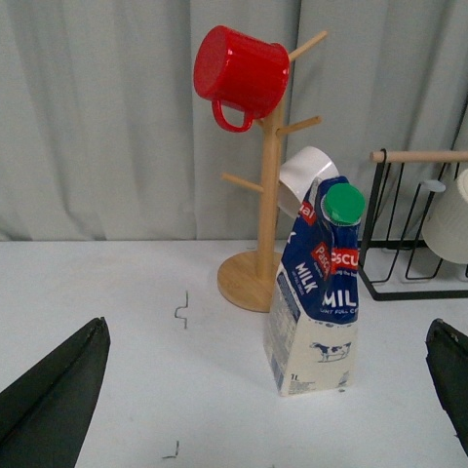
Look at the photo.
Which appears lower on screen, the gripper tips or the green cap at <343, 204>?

the gripper tips

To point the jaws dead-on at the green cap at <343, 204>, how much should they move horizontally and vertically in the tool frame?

right: 7.6 cm / down: 4.8 cm

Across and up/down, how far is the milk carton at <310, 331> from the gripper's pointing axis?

right: 6.1 cm / down: 15.3 cm

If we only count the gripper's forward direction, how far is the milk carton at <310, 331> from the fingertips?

15.9 cm

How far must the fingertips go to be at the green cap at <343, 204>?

19.8 cm

